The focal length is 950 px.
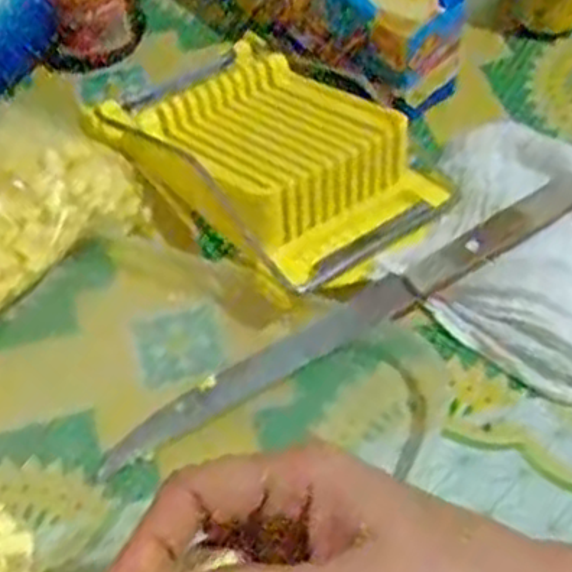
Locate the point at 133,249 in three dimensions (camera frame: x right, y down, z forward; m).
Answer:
(-0.079, -0.019, 0.491)

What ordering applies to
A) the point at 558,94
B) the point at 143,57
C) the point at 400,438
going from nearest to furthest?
the point at 400,438 → the point at 558,94 → the point at 143,57

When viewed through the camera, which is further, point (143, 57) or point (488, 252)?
point (143, 57)

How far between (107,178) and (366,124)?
138 millimetres

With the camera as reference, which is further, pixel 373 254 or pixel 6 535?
pixel 373 254

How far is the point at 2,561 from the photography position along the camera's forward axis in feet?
1.235

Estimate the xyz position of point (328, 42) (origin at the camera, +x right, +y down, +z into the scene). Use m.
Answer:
(0.026, -0.146, 0.575)

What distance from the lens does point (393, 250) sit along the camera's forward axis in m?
0.478

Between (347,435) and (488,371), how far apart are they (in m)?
0.077

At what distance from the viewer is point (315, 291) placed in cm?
46.2

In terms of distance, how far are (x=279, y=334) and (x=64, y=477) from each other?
4.84 inches

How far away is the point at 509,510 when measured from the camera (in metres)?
0.408

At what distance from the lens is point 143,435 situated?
1.401 ft

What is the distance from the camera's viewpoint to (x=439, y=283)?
0.464m

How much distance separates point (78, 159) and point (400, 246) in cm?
16.8

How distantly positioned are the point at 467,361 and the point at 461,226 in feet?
0.265

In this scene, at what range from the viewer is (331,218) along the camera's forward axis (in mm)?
487

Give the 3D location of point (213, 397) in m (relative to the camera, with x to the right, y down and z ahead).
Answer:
(-0.034, 0.051, 0.433)

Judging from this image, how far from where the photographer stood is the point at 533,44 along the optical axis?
60.0cm

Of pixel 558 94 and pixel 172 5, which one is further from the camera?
pixel 172 5

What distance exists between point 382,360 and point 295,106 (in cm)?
16.2

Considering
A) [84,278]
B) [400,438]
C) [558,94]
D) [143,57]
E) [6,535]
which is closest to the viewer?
[6,535]

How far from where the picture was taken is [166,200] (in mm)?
522
